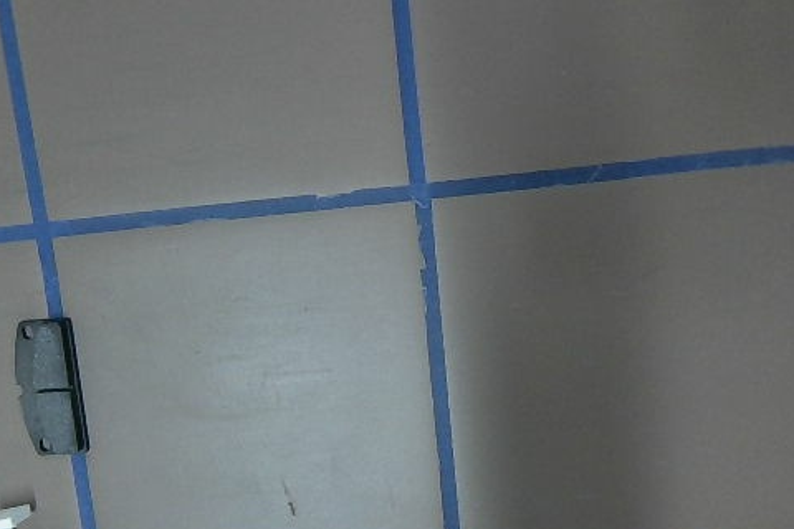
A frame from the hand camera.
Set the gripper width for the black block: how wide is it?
roughly 4 cm
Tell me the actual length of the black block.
roughly 9 cm
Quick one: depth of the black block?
roughly 49 cm
